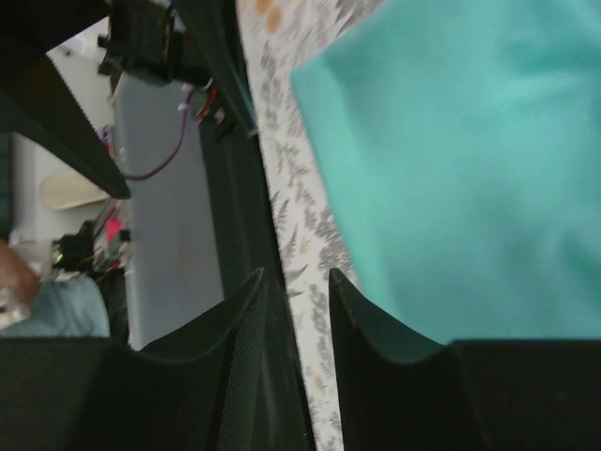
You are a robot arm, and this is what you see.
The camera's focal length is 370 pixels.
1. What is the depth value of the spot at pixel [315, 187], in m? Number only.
0.351
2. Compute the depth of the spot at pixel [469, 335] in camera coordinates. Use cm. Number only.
22.2
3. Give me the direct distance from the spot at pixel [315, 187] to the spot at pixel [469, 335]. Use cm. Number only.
18.8
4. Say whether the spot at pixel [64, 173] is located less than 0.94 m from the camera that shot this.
no
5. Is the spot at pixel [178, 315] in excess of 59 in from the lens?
no
